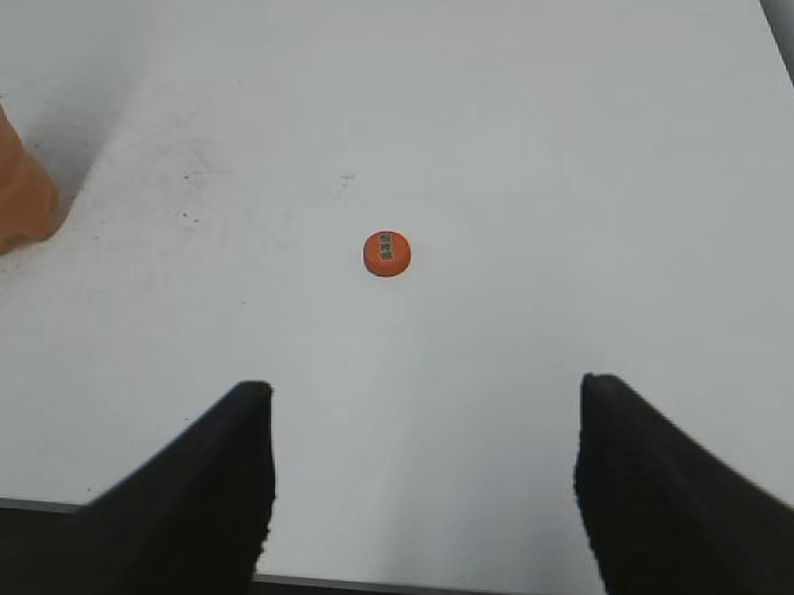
Which would be closer to the fingertips, the small orange cap seen at (386, 248) or the bottle seen at (29, 193)?
Answer:
The small orange cap
